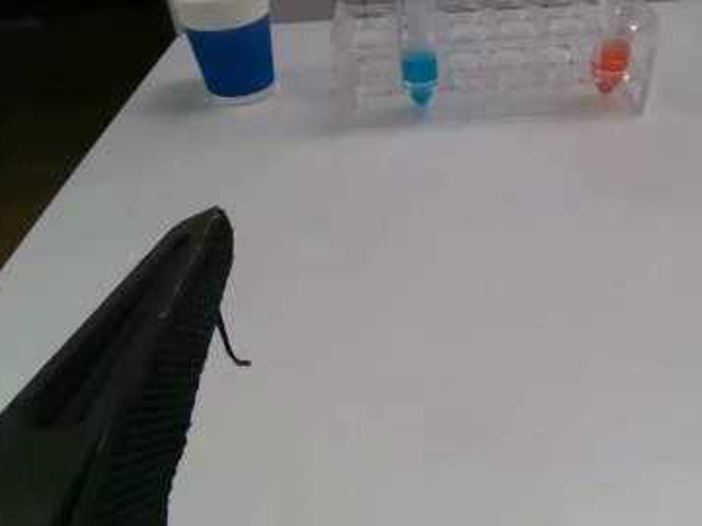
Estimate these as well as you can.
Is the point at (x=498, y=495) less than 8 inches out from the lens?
No

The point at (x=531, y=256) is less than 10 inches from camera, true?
No

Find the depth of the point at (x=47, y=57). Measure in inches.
108.2 inches

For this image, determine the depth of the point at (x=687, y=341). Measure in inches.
11.9 inches

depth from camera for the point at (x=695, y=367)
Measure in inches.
11.5 inches

